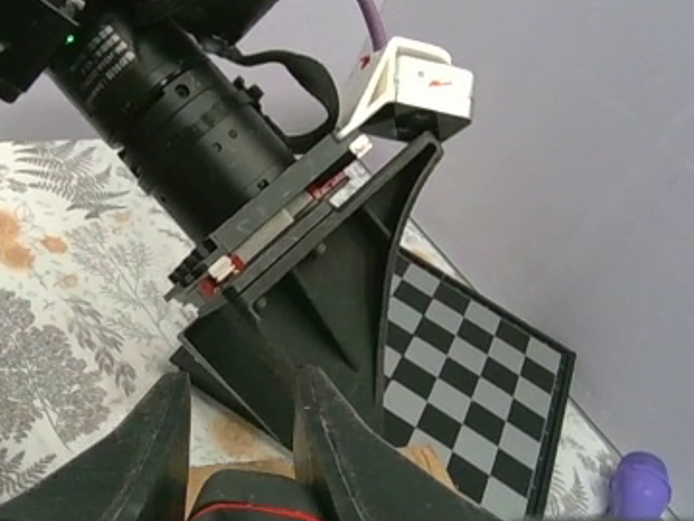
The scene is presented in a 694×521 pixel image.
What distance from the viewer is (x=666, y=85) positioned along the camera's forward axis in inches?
28.62

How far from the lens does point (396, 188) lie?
28.5 centimetres

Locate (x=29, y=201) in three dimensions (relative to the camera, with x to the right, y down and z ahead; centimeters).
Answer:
(-29.2, -5.5, 67.0)

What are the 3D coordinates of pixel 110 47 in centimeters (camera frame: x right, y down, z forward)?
(-9.1, -8.2, 28.4)

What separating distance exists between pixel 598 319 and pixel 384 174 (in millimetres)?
576

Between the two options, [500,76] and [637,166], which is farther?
[500,76]

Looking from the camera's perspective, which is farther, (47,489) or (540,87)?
(540,87)

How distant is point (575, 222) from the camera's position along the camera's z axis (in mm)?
804

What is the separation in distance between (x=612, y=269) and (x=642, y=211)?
0.209 ft

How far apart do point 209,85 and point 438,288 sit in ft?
1.747

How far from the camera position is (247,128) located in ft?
0.994

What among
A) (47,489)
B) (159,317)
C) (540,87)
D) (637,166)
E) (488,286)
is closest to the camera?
(47,489)

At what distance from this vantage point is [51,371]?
54.5cm

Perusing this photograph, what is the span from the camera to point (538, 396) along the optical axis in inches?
29.15

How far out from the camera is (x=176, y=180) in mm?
296

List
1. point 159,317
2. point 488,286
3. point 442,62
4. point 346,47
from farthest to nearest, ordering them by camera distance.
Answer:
point 346,47 > point 488,286 > point 159,317 > point 442,62

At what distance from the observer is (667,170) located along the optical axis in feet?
2.403

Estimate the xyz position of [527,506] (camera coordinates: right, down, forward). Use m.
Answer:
(0.144, 0.199, 0.626)

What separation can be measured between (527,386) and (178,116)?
0.538m

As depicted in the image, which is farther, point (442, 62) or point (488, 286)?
point (488, 286)

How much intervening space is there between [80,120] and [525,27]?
479 millimetres

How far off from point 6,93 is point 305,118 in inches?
29.80

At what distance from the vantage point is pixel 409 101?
12.98 inches
